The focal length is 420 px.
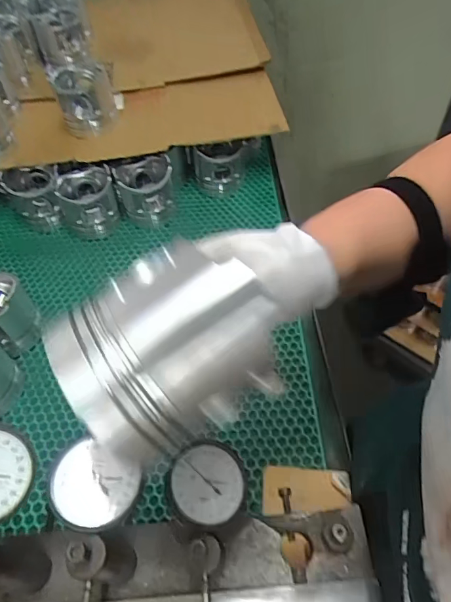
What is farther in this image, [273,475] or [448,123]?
[448,123]

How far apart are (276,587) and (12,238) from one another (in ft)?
2.129

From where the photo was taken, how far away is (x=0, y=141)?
0.676 meters

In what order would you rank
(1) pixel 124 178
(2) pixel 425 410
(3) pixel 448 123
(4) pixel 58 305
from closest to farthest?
(2) pixel 425 410 < (4) pixel 58 305 < (1) pixel 124 178 < (3) pixel 448 123

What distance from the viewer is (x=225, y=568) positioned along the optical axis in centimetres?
28.8

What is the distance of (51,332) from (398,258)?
1.513 ft

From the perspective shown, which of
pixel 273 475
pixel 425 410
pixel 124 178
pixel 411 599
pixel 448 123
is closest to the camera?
pixel 425 410

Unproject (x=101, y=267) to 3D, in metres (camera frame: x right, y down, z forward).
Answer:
(-0.193, -0.052, 0.659)

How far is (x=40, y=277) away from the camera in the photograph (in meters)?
0.650

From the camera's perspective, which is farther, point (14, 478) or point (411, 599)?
point (14, 478)

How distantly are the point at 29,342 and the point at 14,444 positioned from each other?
358 mm

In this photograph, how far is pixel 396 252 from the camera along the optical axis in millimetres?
285

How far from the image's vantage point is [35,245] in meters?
0.694

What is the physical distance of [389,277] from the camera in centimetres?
29.6

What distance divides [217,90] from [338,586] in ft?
3.090

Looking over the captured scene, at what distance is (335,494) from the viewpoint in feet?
1.345

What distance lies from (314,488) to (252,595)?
16.0cm

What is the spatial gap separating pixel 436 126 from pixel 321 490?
5.478 ft

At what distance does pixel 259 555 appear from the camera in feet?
0.956

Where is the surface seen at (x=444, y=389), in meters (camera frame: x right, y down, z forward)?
(0.088, 0.036, 0.170)

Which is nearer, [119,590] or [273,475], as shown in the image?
[119,590]

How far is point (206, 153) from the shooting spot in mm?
717

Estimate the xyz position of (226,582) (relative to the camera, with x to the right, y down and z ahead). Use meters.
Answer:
(0.001, 0.189, 0.283)
